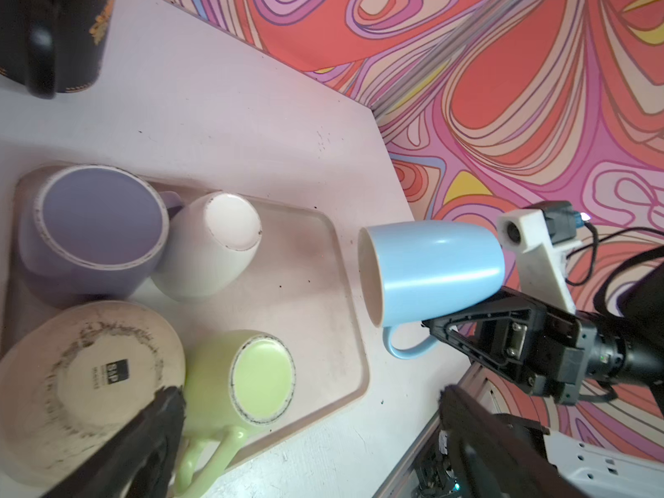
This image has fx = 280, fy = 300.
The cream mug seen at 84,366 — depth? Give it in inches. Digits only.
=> 5.6
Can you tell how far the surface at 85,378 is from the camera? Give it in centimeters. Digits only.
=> 14.2
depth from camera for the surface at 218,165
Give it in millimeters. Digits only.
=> 364
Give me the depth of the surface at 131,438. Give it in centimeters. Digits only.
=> 6.8
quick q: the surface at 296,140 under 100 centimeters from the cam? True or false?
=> True.
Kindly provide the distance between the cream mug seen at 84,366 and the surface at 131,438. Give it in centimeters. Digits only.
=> 11.3
